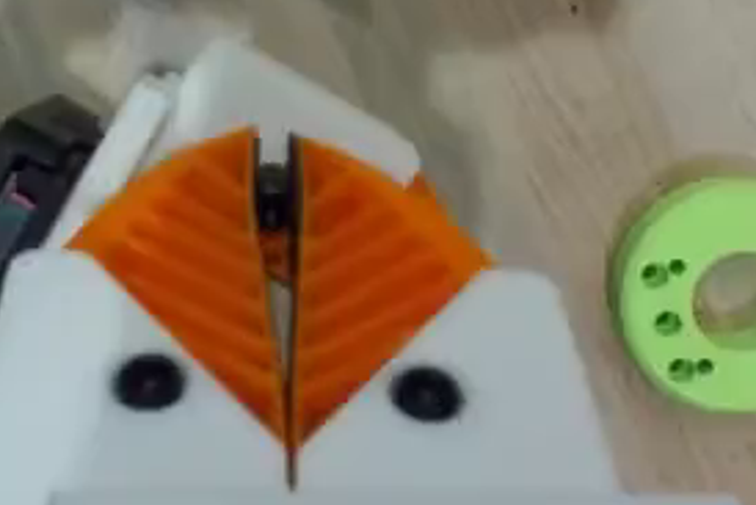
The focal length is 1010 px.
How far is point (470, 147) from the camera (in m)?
0.389
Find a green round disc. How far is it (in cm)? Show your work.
Position in the image: (735, 360)
Endpoints: (736, 177), (736, 409)
Size in the image = 409 - 177 = 232 px
Physical size: about 8.8 cm
Depth = focal length * physical size / size in the image = 1010 * 8.8 / 232 = 38.3 cm
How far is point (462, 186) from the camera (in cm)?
39.1
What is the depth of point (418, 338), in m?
0.131
